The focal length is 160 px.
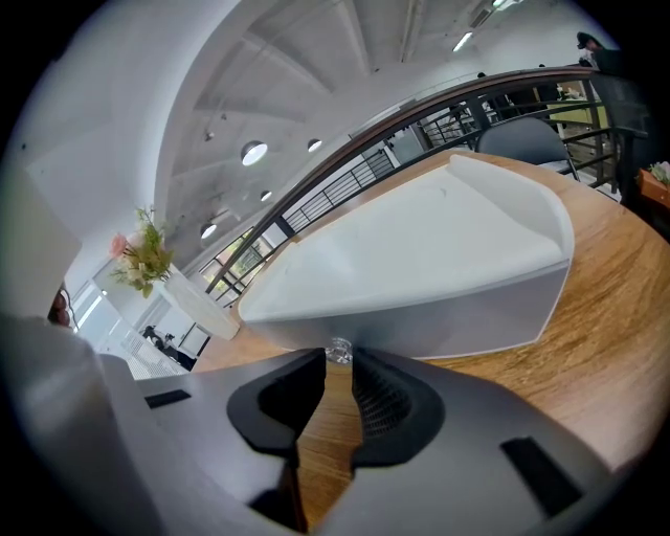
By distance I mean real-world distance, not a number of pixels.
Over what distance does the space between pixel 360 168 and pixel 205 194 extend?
5.447 m

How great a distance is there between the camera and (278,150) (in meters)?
4.218

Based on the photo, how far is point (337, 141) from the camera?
16.664 ft

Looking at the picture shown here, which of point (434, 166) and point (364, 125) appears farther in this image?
point (364, 125)

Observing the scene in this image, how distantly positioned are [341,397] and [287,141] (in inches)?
236.69

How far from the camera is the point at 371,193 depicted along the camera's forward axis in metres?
0.595

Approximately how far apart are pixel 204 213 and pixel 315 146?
419.1cm

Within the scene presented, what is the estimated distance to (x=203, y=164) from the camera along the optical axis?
280.1 cm

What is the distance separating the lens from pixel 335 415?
4.15 inches

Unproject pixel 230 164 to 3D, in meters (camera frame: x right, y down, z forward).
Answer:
(-3.118, -3.022, 3.610)

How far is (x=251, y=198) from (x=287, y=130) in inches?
101.11

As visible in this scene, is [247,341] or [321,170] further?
[321,170]

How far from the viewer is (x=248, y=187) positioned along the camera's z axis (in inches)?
182.58

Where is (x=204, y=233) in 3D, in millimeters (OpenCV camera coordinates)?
(-3887, -1003, 3769)

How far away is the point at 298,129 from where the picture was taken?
3.992 metres

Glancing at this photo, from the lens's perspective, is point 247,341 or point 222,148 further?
point 222,148

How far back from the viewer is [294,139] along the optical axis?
4.218 m

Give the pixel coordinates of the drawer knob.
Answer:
(338, 352)
